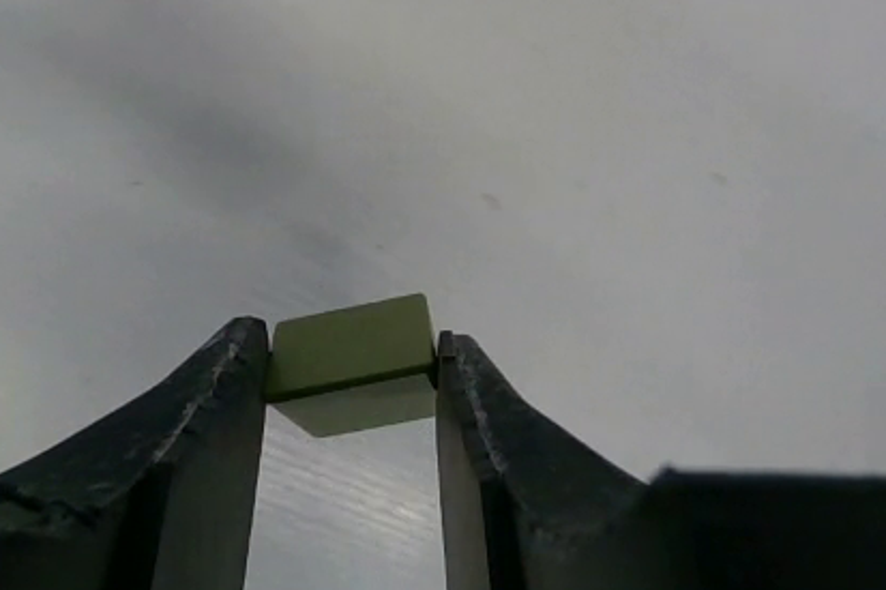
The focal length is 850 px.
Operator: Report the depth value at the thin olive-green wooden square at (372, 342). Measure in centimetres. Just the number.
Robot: 14.5
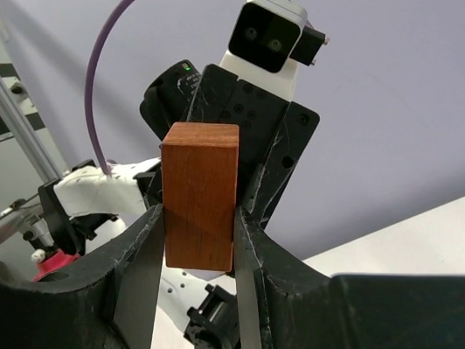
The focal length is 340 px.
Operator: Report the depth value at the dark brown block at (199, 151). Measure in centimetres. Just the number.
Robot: 13.3
